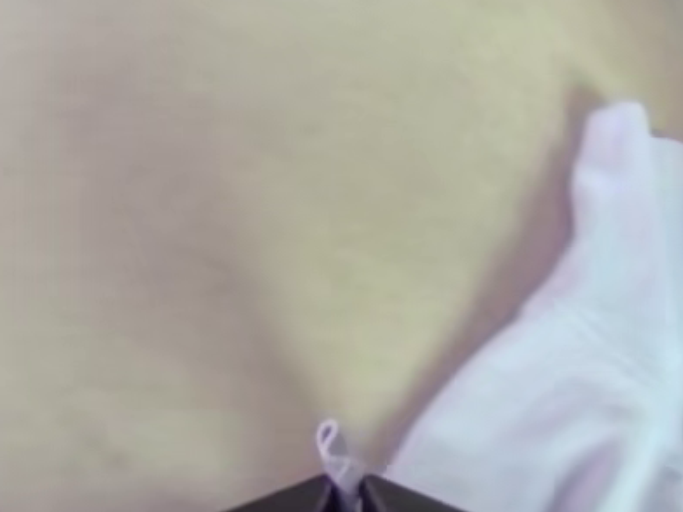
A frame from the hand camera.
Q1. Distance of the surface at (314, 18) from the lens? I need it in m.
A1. 0.188 meters

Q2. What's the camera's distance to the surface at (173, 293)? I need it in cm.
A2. 14.7 centimeters

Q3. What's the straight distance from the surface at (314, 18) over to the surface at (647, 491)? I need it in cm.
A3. 17.9 centimeters

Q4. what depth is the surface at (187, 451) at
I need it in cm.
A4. 13.5 centimeters

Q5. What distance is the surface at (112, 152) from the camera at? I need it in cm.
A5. 15.7 centimeters

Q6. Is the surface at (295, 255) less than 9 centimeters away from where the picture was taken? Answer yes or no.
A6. no

